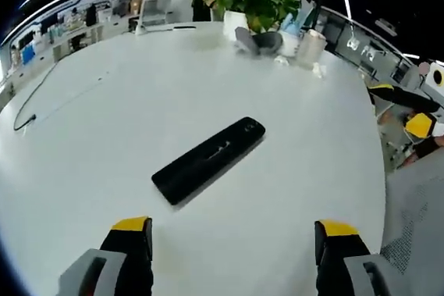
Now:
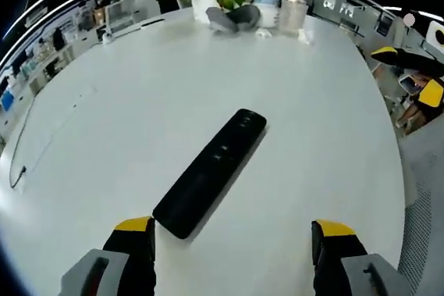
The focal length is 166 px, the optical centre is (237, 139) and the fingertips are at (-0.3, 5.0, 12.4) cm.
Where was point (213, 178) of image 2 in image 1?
[210, 163]
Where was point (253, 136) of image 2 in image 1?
[251, 140]
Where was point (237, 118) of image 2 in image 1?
[242, 123]
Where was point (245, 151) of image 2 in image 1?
[241, 151]
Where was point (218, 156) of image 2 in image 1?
[220, 147]
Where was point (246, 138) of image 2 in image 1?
[246, 141]
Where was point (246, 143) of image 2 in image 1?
[244, 144]
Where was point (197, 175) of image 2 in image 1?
[197, 158]
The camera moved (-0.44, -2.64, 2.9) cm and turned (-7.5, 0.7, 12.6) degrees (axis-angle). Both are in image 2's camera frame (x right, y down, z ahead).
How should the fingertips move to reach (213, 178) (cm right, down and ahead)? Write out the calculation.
In image 1: (210, 163)
Lens distortion: small
Corrected for the turn = (210, 163) rotated by (7.5, -0.7, -12.6) degrees = (212, 147)
Parallax in y = 147 - 178 = -31 px
Pixels from centre = 147 - 139 = 8 px
Depth = (focal length * move down - pixels from centre * move ahead) / parallax = (166 * (-2.64) - 8 * 2.9) / (-31) = (-438.24 - 23.2) / (-31) = -461.44 / (-31) = 14.9 cm
Right of the camera ≈ -2.2 cm
Down from the camera ≈ 3.7 cm
Offset = (right, down, depth) - fingertips = (-2.2, 3.7, 14.9) - (-0.3, 5.0, 12.4) = (-1.9, -1.3, 2.5) cm
Between the fingers? no
